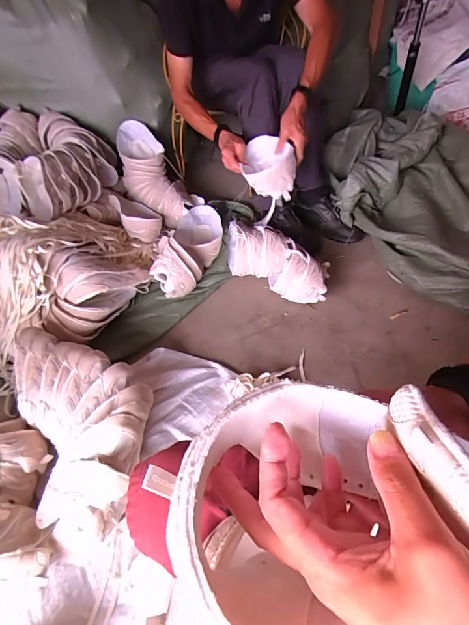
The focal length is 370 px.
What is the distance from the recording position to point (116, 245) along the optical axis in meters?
1.149

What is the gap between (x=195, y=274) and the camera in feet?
3.771

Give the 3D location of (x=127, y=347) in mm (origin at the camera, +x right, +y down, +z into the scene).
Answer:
(-293, 98, 1012)

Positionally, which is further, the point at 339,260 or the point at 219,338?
the point at 339,260

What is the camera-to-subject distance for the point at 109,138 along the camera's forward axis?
1425 mm

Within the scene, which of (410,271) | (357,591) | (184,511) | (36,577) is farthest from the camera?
(410,271)

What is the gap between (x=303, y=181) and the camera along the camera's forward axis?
1285 millimetres

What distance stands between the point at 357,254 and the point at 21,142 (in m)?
1.201

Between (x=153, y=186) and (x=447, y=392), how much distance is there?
1274mm

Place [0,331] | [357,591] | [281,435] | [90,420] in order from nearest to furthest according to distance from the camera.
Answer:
[357,591]
[281,435]
[90,420]
[0,331]

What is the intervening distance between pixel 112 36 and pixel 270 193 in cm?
82.8

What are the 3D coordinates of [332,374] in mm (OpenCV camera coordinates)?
(253, 159, 947)

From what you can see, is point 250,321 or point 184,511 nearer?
point 184,511

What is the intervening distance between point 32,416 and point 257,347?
1.844 ft

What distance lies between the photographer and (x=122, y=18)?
1.270m

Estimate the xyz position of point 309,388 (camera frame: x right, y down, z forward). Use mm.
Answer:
(53, 53, 256)

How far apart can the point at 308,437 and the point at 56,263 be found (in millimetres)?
861

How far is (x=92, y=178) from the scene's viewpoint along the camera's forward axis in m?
1.209

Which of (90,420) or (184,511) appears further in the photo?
(90,420)

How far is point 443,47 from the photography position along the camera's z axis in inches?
59.91

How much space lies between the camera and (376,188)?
3.907 ft

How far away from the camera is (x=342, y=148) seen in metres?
1.433

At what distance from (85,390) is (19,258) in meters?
0.365
